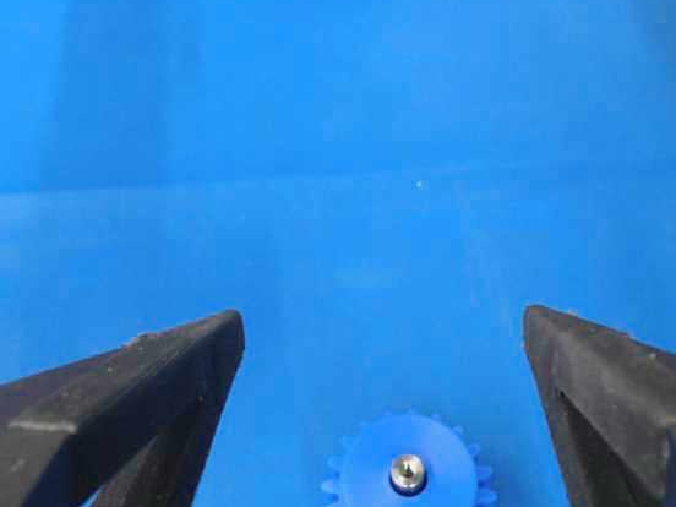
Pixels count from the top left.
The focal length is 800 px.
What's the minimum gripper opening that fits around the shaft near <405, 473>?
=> roughly 0.5 in
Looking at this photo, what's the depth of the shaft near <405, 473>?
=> The depth is 10.9 in.
